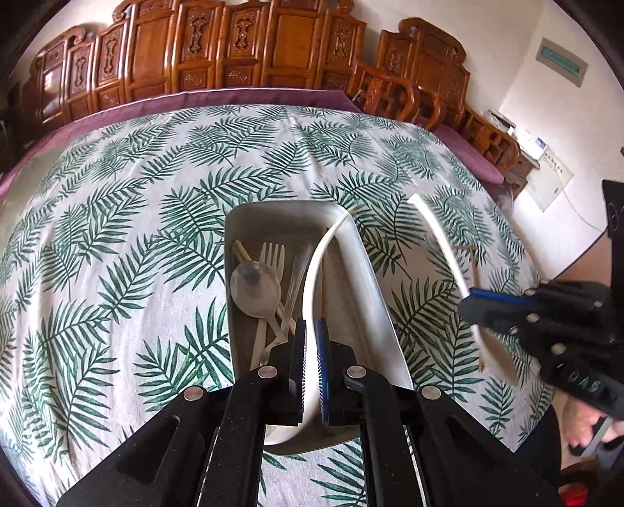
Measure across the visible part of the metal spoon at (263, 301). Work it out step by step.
Physical size: about 3.8 cm
Edge pixels: (237, 305), (280, 300)
Apparent size = sqrt((280 - 237)^2 + (305 - 300)^2) = 43 px
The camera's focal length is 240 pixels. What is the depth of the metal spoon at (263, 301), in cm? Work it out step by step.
Depth = focal length * physical size / apparent size = 240 * 3.8 / 43 = 21.2 cm
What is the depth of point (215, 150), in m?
0.344
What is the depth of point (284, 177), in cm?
33.2
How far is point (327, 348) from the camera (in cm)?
9.4
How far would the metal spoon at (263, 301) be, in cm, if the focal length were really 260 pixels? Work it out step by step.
Depth = focal length * physical size / apparent size = 260 * 3.8 / 43 = 23.0 cm
